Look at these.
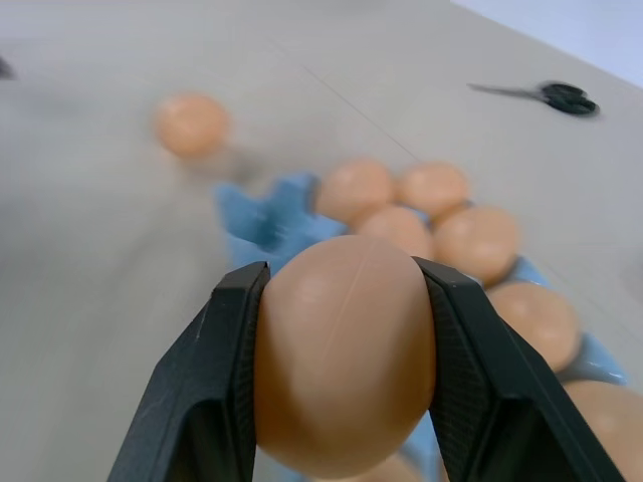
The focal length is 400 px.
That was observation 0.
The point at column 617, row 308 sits 216 mm from the camera.
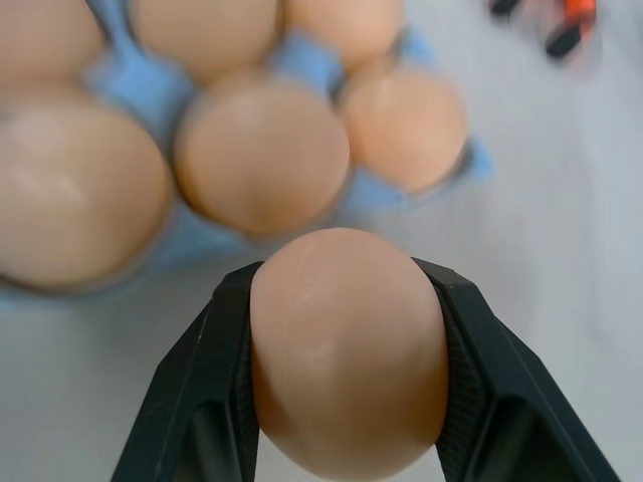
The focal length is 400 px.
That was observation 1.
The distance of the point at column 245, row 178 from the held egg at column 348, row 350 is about 49 mm.
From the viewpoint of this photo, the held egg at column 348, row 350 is 62 mm away.
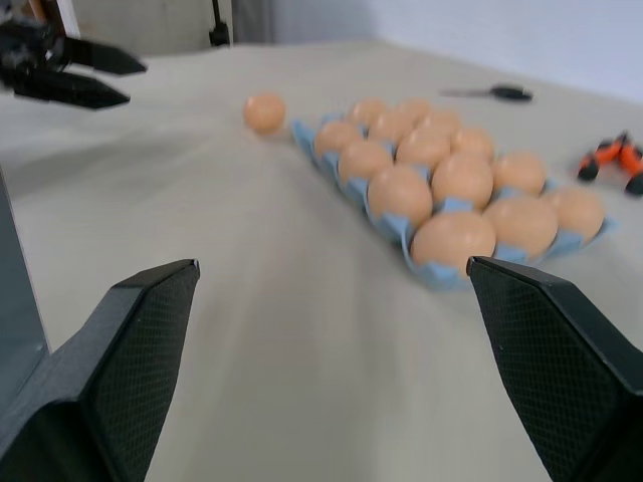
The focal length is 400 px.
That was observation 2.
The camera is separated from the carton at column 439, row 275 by 220 mm.
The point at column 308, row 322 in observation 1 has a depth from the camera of 64 mm.
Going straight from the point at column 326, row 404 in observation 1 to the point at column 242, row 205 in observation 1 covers 51 mm.
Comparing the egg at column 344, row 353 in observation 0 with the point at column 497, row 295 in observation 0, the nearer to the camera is the egg at column 344, row 353 in observation 0.
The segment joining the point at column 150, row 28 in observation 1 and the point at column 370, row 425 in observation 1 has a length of 111 mm.
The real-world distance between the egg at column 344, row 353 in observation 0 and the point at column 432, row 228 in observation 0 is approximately 144 mm.
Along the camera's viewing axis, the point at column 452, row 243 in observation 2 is 220 mm out.
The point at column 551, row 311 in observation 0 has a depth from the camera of 151 mm.
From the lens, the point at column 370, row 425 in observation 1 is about 63 mm away.
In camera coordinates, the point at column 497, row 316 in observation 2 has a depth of 90 mm.
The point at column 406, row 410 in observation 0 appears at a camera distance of 73 mm.
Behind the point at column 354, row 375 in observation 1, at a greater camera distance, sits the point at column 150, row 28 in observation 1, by 44 mm.
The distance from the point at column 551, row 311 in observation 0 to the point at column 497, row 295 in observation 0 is 20 mm.
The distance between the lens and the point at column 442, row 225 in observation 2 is 228 mm.
